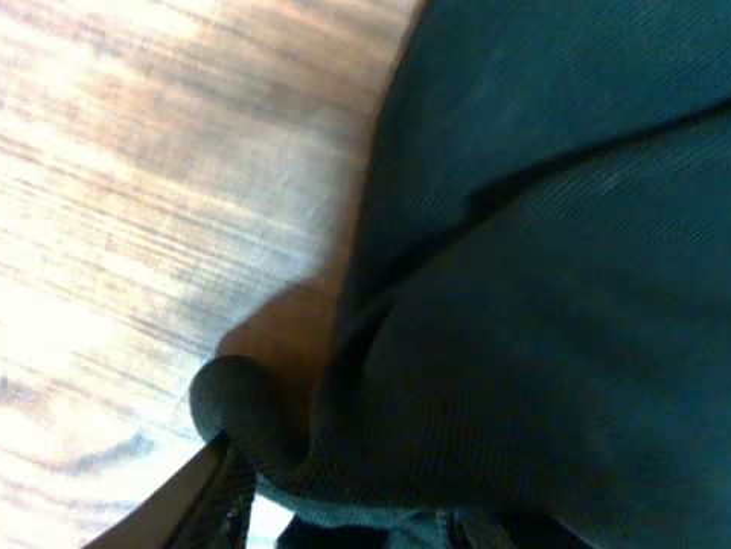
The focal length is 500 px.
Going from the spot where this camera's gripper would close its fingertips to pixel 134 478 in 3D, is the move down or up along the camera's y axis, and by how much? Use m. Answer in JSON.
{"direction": "down", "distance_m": 0.019}

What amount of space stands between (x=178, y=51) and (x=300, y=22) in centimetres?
2.5

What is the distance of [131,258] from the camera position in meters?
0.110

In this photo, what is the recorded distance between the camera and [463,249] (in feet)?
0.301

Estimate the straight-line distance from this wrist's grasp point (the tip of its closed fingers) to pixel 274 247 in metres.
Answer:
0.043

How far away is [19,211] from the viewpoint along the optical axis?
11.0cm

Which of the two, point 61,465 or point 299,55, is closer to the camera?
point 299,55

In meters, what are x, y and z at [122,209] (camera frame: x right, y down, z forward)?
(-0.053, -0.014, 0.107)

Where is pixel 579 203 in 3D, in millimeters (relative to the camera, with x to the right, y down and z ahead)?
(38, -12, 88)

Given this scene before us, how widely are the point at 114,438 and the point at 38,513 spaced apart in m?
0.039

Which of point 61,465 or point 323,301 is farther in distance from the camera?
point 61,465

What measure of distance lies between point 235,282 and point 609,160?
77 mm

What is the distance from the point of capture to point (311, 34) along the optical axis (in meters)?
0.092

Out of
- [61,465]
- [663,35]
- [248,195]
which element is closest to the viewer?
[663,35]

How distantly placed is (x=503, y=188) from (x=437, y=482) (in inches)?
2.05

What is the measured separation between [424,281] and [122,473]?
0.097 meters

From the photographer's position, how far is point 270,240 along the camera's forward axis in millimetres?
104

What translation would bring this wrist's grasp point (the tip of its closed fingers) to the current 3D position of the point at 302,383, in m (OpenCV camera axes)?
(-0.011, -0.009, 0.017)

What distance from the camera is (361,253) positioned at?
97 mm

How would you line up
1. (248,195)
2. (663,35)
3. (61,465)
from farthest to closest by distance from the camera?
(61,465), (248,195), (663,35)

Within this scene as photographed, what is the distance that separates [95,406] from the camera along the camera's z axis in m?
0.123

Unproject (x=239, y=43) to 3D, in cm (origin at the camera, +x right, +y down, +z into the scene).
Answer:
(-2.4, -4.4, 9.4)

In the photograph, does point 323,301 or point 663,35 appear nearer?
point 663,35

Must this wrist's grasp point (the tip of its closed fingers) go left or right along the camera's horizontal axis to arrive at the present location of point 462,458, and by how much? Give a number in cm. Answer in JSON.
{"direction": "right", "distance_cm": 1.7}

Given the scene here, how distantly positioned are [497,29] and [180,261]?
7.8cm

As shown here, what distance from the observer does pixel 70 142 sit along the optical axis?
4.09 inches

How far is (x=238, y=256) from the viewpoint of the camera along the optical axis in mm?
106
